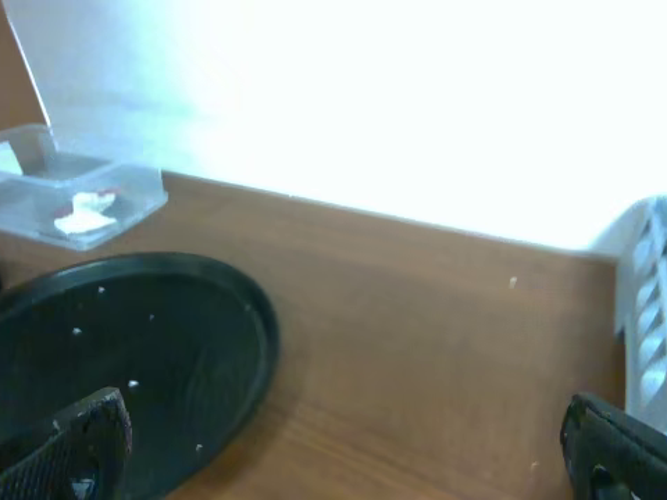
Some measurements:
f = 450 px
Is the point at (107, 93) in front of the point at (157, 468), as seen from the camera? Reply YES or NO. NO.
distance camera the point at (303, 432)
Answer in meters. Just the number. 0.378
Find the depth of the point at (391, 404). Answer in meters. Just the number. 0.399
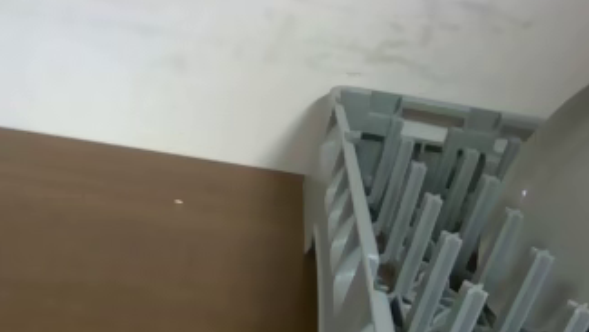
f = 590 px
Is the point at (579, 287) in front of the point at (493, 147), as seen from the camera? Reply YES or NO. YES.
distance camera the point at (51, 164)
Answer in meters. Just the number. 0.535
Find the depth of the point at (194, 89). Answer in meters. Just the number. 0.583
